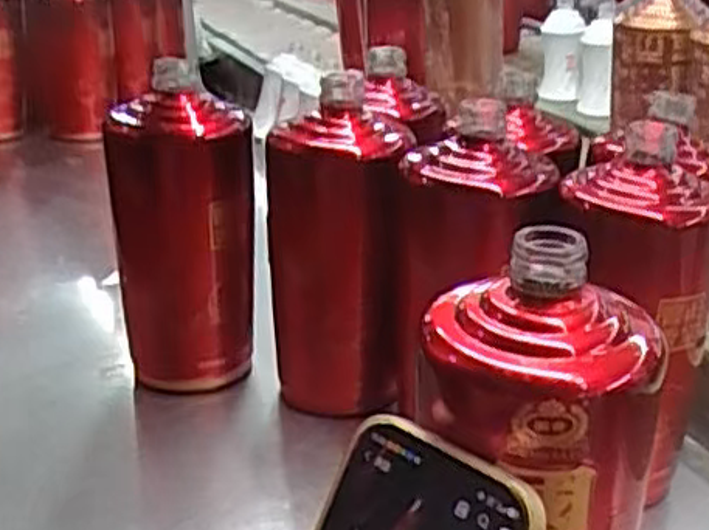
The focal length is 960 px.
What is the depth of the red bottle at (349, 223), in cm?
60.3
